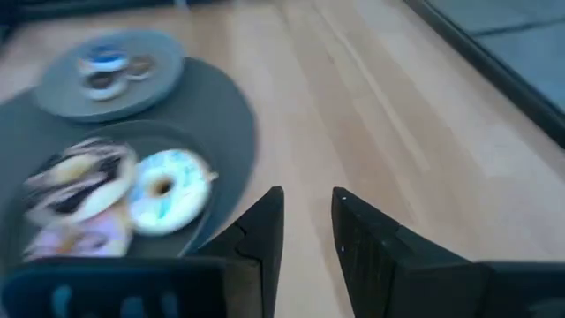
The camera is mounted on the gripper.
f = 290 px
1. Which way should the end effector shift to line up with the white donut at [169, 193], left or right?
left
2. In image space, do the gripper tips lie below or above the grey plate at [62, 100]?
below
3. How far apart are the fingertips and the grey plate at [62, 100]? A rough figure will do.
16 inches
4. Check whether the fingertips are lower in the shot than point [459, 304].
no
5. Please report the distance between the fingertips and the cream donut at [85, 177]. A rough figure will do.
8 inches
